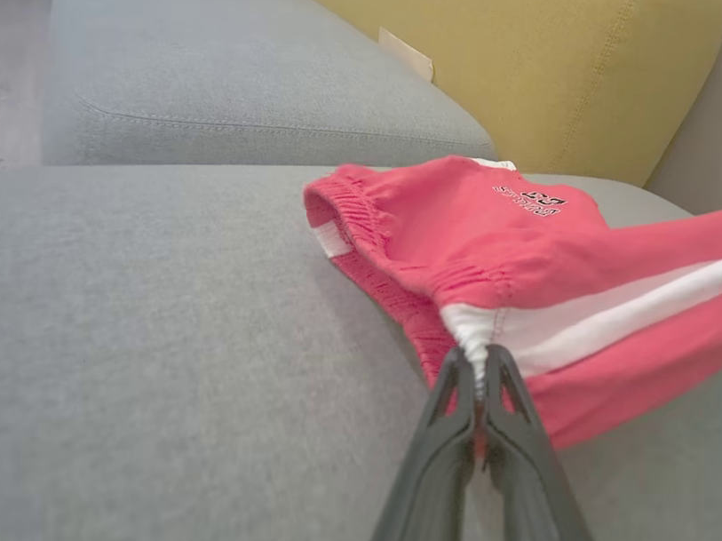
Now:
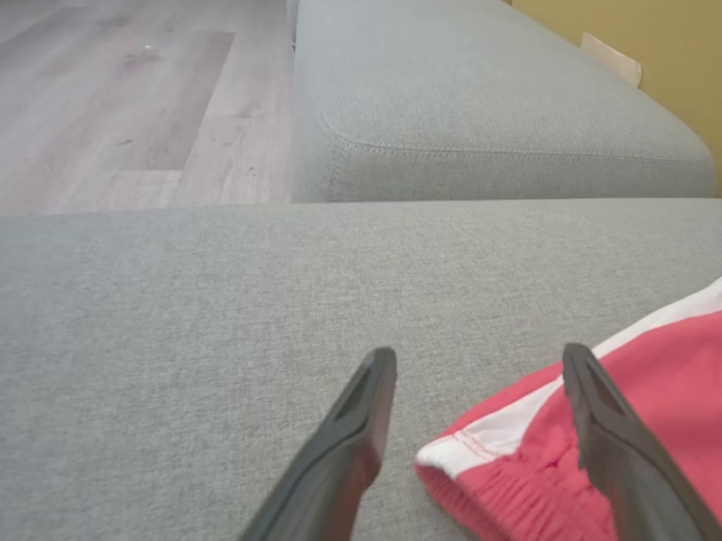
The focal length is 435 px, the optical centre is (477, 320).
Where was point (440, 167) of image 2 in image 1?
[216, 141]
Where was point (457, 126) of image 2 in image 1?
[234, 100]
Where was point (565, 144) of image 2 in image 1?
[350, 123]
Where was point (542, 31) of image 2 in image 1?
[338, 22]
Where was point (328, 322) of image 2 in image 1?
[42, 258]
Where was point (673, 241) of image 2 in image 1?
hidden
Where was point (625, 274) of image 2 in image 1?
hidden
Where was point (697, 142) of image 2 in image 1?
[478, 128]
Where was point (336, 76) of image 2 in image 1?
[90, 46]
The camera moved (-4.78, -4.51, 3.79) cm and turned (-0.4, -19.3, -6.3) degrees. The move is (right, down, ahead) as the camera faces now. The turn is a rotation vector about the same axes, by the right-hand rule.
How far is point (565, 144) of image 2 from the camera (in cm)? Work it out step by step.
Same point in image 1: (350, 123)
Lens distortion: small
With the camera's turn undone = (350, 123) rotated by (0.4, 19.3, 6.3) degrees = (521, 121)
Disparity in x = 521 - 565 = -44 px
Pixels from centre = 521 - 477 = 44 px
Depth = (focal length × move right - pixels from centre × move ahead) / disparity = (435 × (-4.78) - 44 × 3.79) / (-44) = (-2079.3 - 166.76) / (-44) = -2246.06 / (-44) = 51.0 cm
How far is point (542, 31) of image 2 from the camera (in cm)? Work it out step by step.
Same point in image 1: (338, 22)
Lens distortion: too large to triangulate
Depth by eye ≈ 92.1 cm
